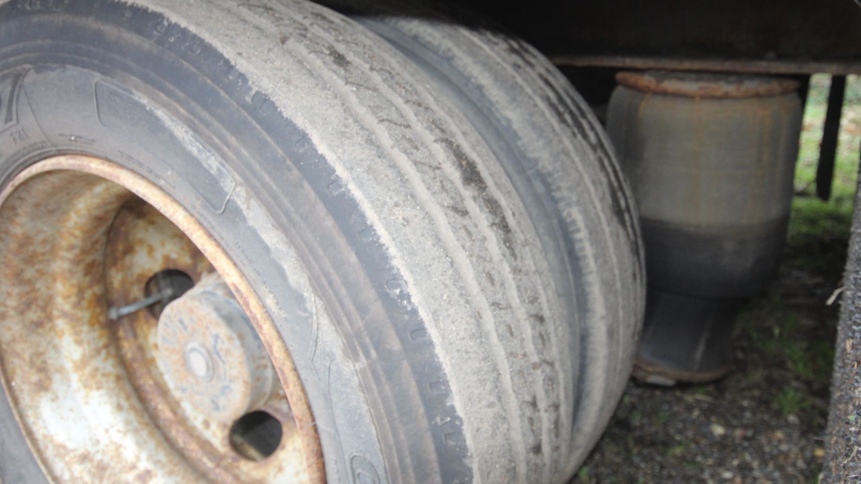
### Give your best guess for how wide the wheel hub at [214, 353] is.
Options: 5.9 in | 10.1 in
5.9 in

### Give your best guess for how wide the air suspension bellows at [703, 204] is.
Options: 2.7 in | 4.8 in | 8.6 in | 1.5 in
8.6 in

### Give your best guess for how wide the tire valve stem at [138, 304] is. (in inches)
0.5 in

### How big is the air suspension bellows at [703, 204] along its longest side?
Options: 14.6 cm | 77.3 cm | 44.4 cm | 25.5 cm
44.4 cm

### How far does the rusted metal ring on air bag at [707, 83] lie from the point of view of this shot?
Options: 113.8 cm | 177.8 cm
113.8 cm

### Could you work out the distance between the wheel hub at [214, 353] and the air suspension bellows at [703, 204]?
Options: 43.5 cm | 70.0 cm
70.0 cm

